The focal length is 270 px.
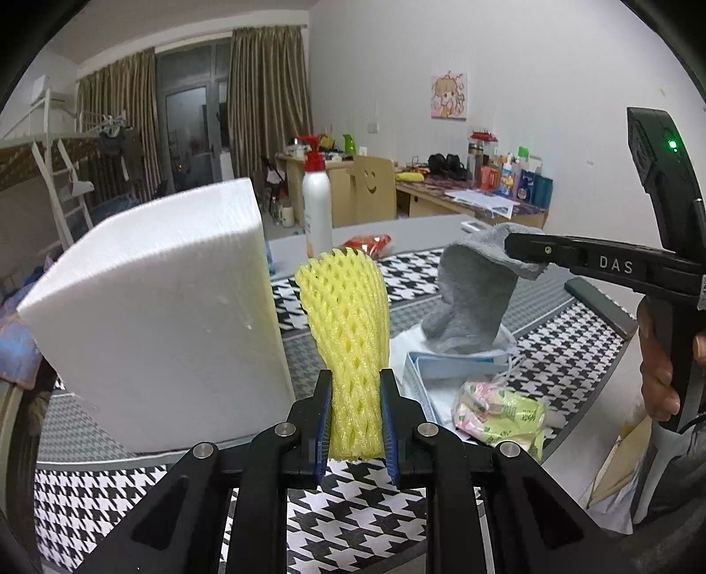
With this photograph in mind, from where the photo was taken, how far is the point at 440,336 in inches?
9.71

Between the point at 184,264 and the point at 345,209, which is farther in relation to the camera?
the point at 345,209

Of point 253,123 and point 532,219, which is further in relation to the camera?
point 253,123

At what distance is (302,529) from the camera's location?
0.436 feet

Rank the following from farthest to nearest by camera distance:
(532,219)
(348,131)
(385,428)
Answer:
(348,131), (532,219), (385,428)

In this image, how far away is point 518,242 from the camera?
0.163 m

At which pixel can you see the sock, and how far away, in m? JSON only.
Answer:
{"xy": [471, 290], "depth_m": 0.208}

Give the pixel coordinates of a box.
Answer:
[423,375]

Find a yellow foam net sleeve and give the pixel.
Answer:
[348, 317]

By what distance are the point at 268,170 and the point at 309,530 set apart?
3327 mm

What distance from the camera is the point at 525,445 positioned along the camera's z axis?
15.9 cm

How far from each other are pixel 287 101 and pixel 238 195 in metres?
3.845

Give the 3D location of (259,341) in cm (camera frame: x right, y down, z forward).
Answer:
(-5.3, 1.9, 14.3)

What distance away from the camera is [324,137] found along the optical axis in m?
2.613

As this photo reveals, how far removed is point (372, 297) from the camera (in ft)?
0.447

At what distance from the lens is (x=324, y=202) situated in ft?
1.130

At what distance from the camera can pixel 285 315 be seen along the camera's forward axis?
32.1cm

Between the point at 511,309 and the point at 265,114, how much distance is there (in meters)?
3.795

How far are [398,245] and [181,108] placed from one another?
390.7cm

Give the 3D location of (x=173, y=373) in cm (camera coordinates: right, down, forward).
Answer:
(-10.6, 3.8, 12.9)

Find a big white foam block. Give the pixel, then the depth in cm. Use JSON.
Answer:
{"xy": [167, 317], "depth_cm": 11.2}
